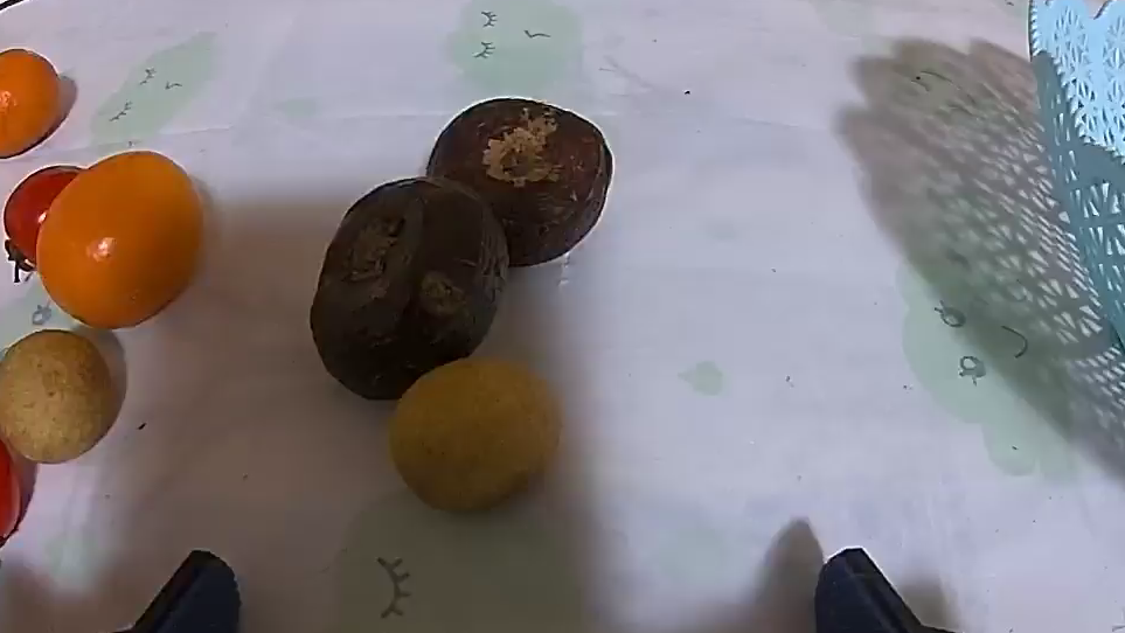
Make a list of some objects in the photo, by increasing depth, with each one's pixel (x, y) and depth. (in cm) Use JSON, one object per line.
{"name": "yellow round fruit", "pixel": [471, 433], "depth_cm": 11.1}
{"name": "dark brown chestnut", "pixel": [412, 278], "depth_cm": 11.9}
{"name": "orange fruit", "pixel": [120, 242], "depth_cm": 13.1}
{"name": "dark brown chestnut", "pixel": [543, 169], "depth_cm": 14.5}
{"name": "red cherry tomato", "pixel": [26, 209], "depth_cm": 14.5}

